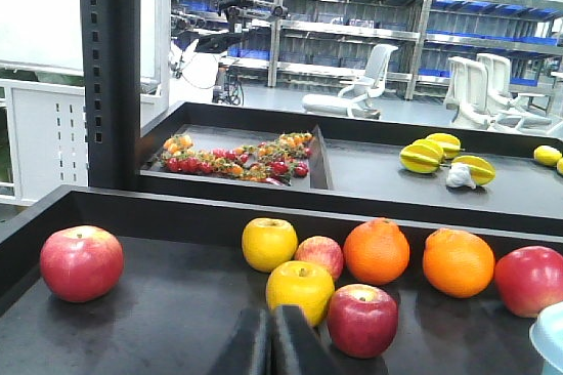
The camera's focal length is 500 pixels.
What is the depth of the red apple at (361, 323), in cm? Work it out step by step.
Physical size ≈ 8.4 cm
Opposite edges: (356, 356), (368, 284)
Apparent size = √((368 - 356)² + (356 - 284)²) = 73 px
Distance = focal length · physical size / apparent size = 500 · 8.4 / 73 = 57.5 cm
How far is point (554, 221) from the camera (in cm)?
88.4
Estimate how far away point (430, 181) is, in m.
1.24
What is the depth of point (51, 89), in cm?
144.3
